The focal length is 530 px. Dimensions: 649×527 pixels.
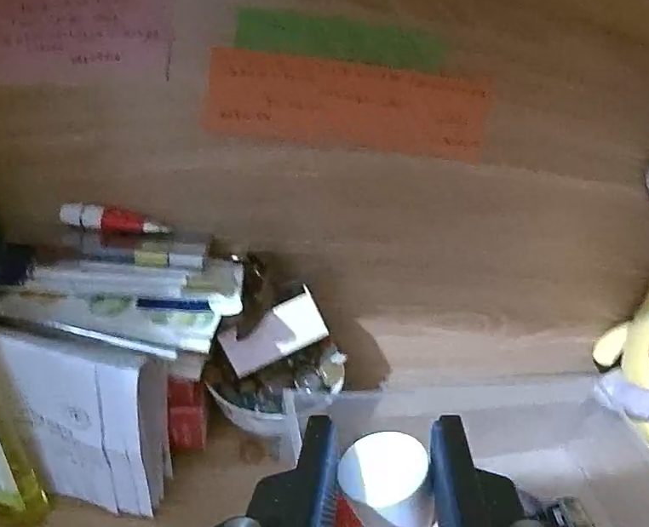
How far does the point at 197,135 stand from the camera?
366 millimetres

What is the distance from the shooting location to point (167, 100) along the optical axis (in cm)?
35.2

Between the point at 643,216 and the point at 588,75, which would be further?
the point at 643,216

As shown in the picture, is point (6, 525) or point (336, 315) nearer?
point (6, 525)

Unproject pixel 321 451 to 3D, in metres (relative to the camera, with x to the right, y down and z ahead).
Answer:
(-0.001, 0.039, 0.104)

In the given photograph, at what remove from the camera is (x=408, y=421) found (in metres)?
0.361

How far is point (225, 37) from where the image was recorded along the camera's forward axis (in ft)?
1.102

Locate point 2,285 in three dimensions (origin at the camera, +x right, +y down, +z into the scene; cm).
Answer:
(-20.7, 1.0, 28.8)

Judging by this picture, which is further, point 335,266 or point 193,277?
point 335,266

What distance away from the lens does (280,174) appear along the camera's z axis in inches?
15.24

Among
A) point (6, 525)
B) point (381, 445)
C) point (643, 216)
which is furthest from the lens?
point (643, 216)

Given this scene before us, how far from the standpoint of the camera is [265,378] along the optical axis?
1.209 ft

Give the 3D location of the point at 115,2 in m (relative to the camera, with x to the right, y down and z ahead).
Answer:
(-0.150, -0.183, 0.313)

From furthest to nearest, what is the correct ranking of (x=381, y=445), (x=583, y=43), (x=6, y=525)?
(x=583, y=43) > (x=6, y=525) > (x=381, y=445)

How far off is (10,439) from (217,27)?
11.72 inches

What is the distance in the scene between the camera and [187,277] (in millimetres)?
329

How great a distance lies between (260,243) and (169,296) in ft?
0.381

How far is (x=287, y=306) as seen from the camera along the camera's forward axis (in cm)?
35.8

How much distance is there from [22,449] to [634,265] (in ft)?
1.793

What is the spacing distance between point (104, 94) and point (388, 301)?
0.286 meters

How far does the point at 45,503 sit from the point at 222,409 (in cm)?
15.3

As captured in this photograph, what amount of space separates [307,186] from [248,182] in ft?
0.148

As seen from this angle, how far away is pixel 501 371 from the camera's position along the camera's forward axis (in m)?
0.499
